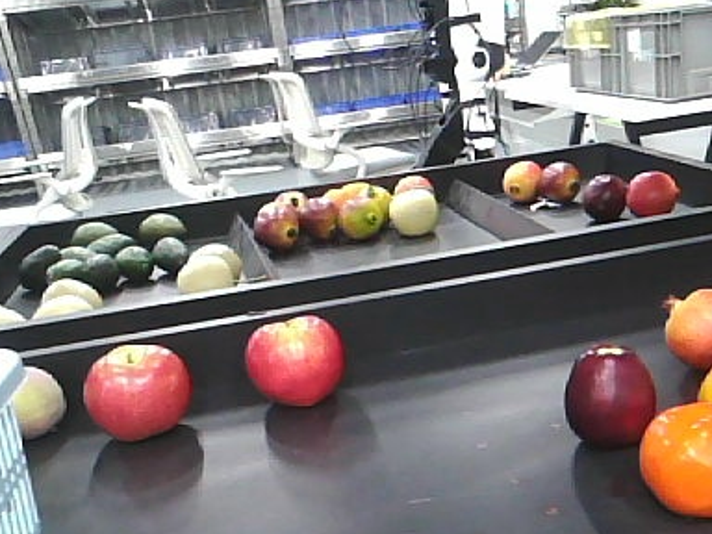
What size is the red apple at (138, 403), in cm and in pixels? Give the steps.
Real size ~ 9.3 cm
Edges: (138, 345), (138, 440)
Apparent size = 440 - 345 = 95 px
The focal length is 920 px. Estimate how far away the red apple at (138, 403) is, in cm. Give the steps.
Depth = focal length * real size / apparent size = 920 * 9.3 / 95 = 90.1 cm
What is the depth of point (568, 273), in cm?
107.6
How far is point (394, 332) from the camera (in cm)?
106.1
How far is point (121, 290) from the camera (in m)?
1.485
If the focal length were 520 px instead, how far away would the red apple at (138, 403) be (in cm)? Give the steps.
Depth = focal length * real size / apparent size = 520 * 9.3 / 95 = 50.9 cm
